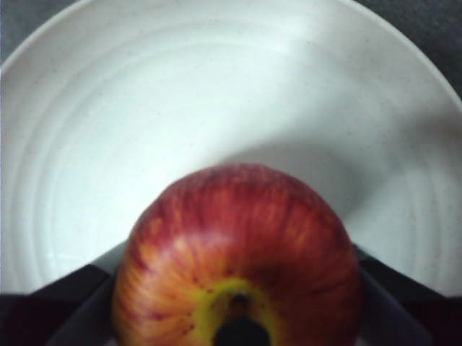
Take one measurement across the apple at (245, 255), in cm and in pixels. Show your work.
Real size ~ 5.8 cm
Endpoints: (124, 255), (354, 255)
Size in the image = 354 - 124 = 230 px
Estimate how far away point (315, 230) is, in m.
0.08
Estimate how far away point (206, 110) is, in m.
0.13
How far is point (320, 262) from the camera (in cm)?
7.5
